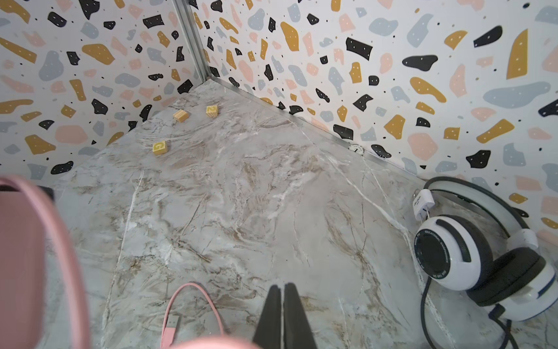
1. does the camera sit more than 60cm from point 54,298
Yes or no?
no
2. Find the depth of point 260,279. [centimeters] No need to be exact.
approx. 38cm
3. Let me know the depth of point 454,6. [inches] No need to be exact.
approx. 12in
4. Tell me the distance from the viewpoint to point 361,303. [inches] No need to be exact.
approx. 14in
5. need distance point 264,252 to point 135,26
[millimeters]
approx. 633mm
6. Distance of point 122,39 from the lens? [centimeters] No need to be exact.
approx. 57cm
